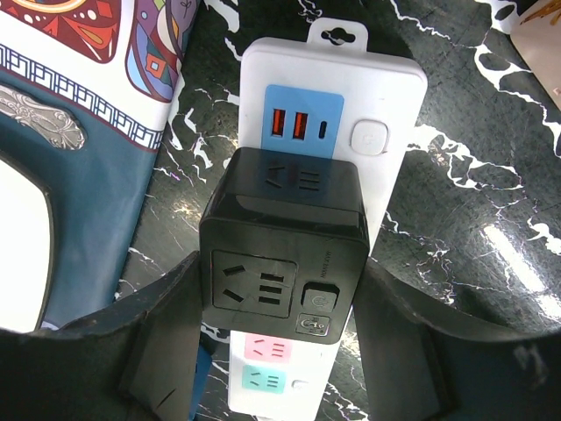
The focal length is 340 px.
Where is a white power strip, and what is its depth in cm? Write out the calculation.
Position in the image: (279, 376)
Opposite edges: (230, 373), (325, 384)
Size in the image = √((325 − 230)² + (384 − 373)²) = 96 px
True size ≈ 7.7 cm
Distance = focal length × true size ÷ size in the image = 340 × 7.7 ÷ 96 = 27.3 cm
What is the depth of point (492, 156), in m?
0.181
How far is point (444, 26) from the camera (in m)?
0.151
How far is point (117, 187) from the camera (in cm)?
21.4
